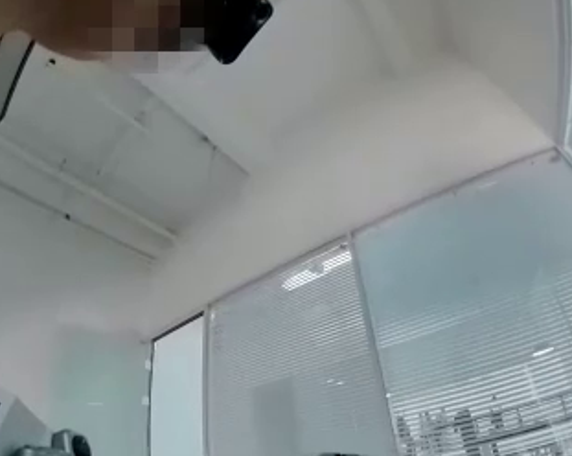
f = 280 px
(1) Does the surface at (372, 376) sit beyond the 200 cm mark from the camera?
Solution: no
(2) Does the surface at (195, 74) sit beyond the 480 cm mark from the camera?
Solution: no
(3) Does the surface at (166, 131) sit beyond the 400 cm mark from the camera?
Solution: no
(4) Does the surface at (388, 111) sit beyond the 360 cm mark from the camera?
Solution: no
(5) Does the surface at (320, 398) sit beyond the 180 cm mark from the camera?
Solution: no
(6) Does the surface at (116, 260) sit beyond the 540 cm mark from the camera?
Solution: no
